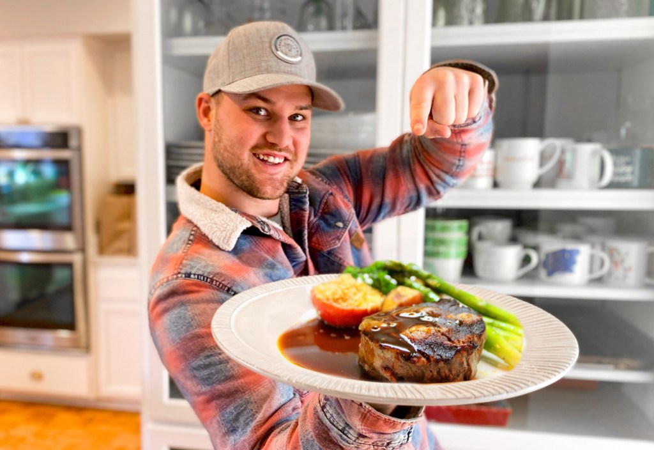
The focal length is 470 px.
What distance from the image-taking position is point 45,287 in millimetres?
2408

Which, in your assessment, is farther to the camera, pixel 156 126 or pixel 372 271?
pixel 156 126

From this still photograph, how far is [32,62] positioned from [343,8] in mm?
1940

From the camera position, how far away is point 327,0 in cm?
127

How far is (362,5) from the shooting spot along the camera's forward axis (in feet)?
4.04

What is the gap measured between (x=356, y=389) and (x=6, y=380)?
2897mm

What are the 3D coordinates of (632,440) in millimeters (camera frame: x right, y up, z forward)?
(825, -582, 1270)

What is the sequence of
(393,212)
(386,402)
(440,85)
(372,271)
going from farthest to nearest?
1. (393,212)
2. (372,271)
3. (440,85)
4. (386,402)

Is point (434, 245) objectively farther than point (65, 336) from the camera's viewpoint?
No

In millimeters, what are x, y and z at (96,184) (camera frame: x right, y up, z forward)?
(-1237, 218, 2525)

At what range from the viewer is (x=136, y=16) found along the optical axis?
1175 millimetres

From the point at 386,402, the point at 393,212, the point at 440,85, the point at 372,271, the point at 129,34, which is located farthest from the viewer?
the point at 129,34

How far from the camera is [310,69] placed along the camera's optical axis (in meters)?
0.68

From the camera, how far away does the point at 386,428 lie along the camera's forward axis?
44 centimetres

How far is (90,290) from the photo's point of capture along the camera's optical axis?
241 cm

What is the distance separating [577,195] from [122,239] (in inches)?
83.6

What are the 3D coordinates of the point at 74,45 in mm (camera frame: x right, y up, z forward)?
(-1274, 904, 2371)

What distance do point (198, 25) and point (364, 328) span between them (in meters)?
1.09

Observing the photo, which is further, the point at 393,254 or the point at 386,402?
the point at 393,254

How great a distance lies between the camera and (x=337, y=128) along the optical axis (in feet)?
3.44

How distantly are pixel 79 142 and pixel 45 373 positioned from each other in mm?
1245

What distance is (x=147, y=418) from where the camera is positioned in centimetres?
133

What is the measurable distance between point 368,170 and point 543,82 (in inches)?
29.7
